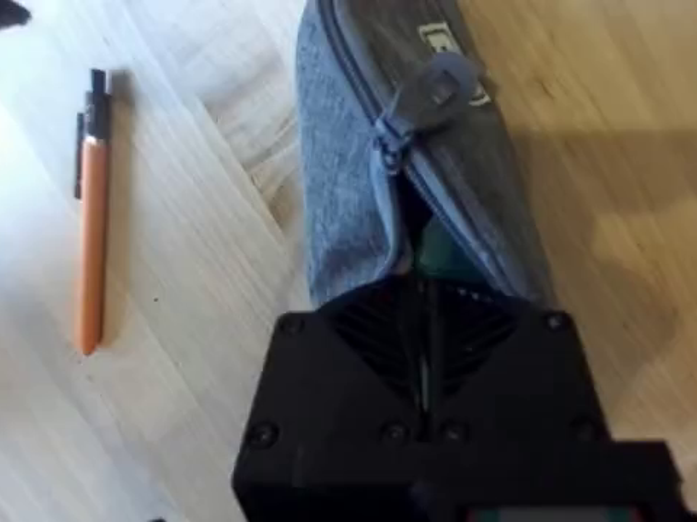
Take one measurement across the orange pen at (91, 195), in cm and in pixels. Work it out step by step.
True size ≈ 14.6 cm
Opposite edges: (86, 354), (95, 70)
Size in the image = sqrt((95 - 86)^2 + (354 - 70)^2) = 284 px
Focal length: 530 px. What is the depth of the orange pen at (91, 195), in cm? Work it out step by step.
Depth = focal length * true size / size in the image = 530 * 14.6 / 284 = 27.2 cm
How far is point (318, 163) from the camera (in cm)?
21.6
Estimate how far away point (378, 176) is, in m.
0.190
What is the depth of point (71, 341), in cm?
28.8
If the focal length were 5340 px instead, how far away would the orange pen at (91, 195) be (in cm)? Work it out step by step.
Depth = focal length * true size / size in the image = 5340 * 14.6 / 284 = 274.5 cm
